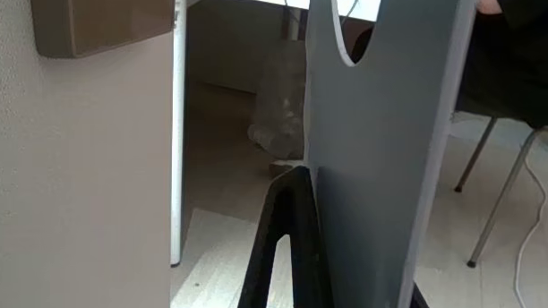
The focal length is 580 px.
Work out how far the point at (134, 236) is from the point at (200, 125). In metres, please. About 1.709 m.
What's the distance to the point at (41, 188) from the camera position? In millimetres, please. Roughly 280 mm from the viewpoint.
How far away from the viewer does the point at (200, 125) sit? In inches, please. The depth is 81.2 in.
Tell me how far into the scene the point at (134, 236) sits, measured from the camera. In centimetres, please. I'd say 36.8 cm.
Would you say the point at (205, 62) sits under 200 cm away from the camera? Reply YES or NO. NO.
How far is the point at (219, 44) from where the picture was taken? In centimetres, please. Estimated at 231.1 cm.
